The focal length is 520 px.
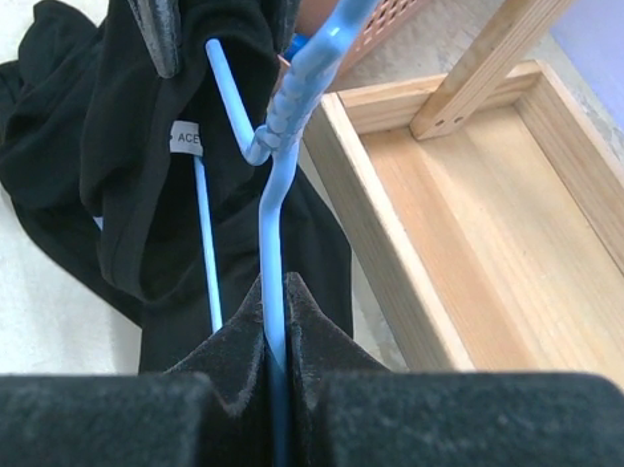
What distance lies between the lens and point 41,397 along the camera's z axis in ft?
0.11

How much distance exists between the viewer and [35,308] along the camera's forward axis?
0.32 m

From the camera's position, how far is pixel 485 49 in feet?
1.22

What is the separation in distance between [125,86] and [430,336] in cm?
24.7

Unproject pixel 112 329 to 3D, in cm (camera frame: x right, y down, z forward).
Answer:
(-12.9, 6.2, 33.0)

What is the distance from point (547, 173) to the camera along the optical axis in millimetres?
484

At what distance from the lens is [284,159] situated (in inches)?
3.87

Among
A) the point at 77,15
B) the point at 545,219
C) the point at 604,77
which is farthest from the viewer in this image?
the point at 604,77

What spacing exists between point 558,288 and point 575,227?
67mm

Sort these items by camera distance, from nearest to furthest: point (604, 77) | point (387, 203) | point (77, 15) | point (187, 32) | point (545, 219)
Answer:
point (187, 32)
point (387, 203)
point (77, 15)
point (545, 219)
point (604, 77)

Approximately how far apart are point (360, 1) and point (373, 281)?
12.69 inches

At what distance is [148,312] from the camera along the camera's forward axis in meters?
0.30

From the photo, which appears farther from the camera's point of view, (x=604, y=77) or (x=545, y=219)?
(x=604, y=77)

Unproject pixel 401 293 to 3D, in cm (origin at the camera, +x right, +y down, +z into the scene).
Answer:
(6.0, 4.1, 35.9)

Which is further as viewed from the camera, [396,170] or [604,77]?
[604,77]

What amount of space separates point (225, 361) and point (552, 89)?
0.47 m

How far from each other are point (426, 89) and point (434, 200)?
3.57 inches

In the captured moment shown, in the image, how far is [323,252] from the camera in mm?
324

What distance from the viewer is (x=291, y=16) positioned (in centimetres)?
14.6

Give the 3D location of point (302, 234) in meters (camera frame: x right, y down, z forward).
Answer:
(-0.006, 0.000, 0.313)

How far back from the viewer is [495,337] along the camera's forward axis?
397 millimetres

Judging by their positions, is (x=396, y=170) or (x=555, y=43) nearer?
(x=396, y=170)

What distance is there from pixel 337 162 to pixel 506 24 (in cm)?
14.6
